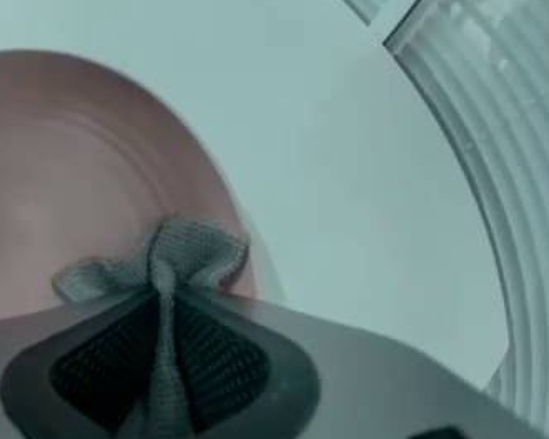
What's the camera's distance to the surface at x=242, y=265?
4.9 inches
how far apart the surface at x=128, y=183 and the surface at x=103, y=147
0.9 inches
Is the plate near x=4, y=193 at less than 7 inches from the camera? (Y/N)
Y
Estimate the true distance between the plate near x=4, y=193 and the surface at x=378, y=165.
9.8 inches
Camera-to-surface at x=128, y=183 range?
4.2 inches
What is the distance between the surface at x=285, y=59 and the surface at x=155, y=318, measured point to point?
8.4 inches
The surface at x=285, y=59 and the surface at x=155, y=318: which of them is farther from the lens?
The surface at x=285, y=59
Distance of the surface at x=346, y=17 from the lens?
10.7 inches
